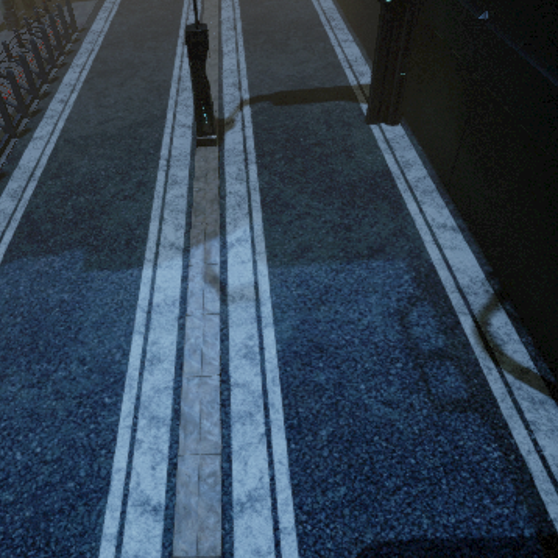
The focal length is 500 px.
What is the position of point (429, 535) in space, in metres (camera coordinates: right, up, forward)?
(1.63, -2.84, 5.50)

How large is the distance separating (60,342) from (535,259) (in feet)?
23.4

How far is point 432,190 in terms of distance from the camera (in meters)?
10.6

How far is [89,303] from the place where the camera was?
818cm

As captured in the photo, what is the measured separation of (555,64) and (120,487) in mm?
7523

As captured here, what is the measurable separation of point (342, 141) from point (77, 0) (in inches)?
677

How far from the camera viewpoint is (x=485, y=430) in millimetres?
6509

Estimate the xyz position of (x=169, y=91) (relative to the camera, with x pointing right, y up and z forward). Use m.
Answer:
(-3.26, 5.37, 14.70)

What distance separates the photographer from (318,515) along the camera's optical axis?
5612mm

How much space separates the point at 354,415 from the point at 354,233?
3979mm

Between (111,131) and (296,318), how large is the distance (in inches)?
320

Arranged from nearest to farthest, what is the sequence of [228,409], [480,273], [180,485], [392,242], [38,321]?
[180,485] → [228,409] → [38,321] → [480,273] → [392,242]

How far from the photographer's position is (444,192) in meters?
10.6

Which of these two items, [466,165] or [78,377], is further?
[466,165]

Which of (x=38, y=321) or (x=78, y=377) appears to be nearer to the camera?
(x=78, y=377)

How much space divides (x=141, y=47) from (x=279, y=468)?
53.1 feet

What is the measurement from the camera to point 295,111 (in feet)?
44.2

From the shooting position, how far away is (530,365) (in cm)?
731

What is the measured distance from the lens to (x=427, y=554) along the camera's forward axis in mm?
5350

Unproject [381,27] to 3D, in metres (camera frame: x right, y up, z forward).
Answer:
(2.05, 5.24, 11.41)

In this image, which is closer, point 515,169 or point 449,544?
point 449,544

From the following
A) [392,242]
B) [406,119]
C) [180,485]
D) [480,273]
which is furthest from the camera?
[406,119]

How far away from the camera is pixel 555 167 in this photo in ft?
23.3
